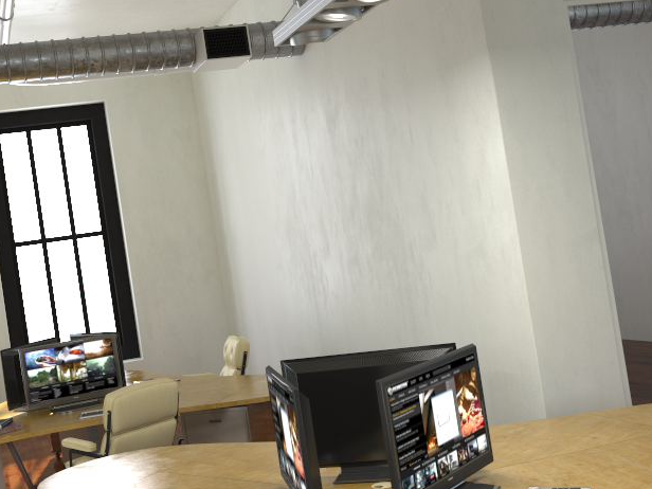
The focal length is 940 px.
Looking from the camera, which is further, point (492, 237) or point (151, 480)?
point (492, 237)

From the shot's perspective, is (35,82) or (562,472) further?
(35,82)

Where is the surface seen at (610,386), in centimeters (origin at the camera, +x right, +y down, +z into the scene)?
(166, 84, 580)

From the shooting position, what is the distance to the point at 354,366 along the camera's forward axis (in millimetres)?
4260

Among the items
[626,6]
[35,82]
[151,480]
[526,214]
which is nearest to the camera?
[151,480]

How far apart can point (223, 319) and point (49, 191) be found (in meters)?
8.44

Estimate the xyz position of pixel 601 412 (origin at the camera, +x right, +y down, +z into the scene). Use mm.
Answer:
(1391, 854, 5007)

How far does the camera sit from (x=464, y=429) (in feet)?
12.8

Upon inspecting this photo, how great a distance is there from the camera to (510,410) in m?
5.98

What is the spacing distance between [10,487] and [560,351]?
17.0 feet

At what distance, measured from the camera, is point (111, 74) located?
10.6 metres

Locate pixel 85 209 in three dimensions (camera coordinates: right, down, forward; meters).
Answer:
(-5.08, -0.75, 19.39)

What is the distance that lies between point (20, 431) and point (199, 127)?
239 inches

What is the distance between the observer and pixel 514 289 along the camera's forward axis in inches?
226

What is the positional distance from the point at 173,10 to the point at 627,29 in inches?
213

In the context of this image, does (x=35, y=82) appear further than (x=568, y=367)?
Yes

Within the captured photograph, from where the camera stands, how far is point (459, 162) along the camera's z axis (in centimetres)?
610

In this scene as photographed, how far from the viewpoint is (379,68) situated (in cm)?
697

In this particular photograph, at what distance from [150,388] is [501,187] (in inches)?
105

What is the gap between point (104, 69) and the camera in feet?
25.0

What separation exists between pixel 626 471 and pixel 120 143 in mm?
8919

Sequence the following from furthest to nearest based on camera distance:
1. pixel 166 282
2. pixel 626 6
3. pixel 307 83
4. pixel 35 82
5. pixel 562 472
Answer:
pixel 166 282
pixel 35 82
pixel 626 6
pixel 307 83
pixel 562 472

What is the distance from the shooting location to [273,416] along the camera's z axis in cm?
422
